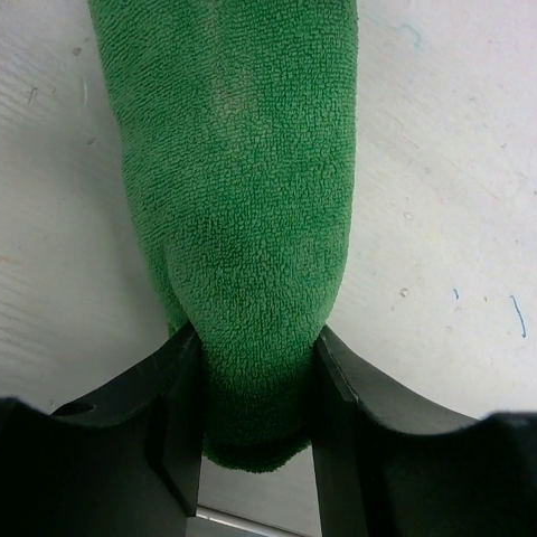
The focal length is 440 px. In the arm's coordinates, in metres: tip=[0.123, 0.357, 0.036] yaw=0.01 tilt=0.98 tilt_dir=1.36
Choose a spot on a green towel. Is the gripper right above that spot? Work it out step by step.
Green towel: pixel (232, 92)
Spot straight below the gripper: (257, 328)
Offset right in the picture ≈ -0.017 m
Offset up in the picture ≈ 0.063 m
Picture right, in the arm's axes = (cos(yaw), sin(yaw)) = (cos(0.01), sin(0.01)) = (1.000, 0.010)
Picture up, in the arm's axes = (-sin(yaw), cos(yaw)) = (-0.010, 1.000)
Move = offset right × picture right + offset up × picture up = -0.017 × (1.000, 0.010) + 0.063 × (-0.010, 1.000) = (-0.018, 0.063) m
Goal = tip + move = (0.123, 0.357) + (-0.018, 0.063) = (0.105, 0.420) m
Length of the move = √((-0.018)² + 0.063²) = 0.066 m
Lined up (within 0.02 m)? 0.066 ≥ 0.02, so no
